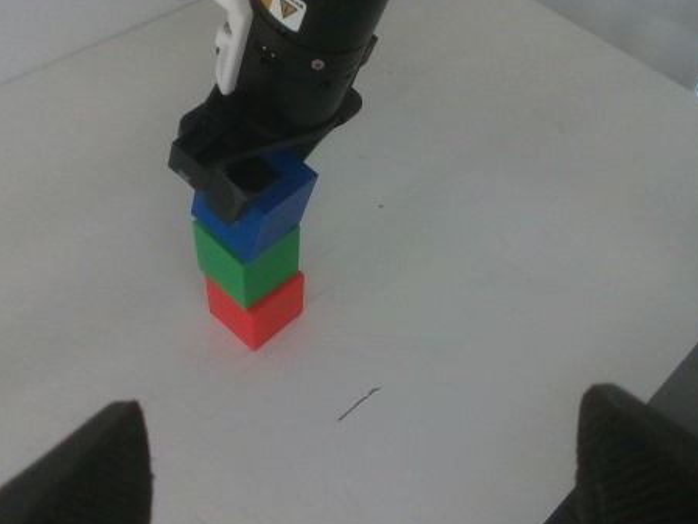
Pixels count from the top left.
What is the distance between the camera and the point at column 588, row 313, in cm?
~55.4 cm
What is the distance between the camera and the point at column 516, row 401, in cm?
~50.7 cm
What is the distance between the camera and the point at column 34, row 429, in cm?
~48.6 cm
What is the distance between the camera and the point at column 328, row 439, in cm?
~48.6 cm
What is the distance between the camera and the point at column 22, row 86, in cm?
~71.0 cm
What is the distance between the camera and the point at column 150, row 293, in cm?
~55.9 cm
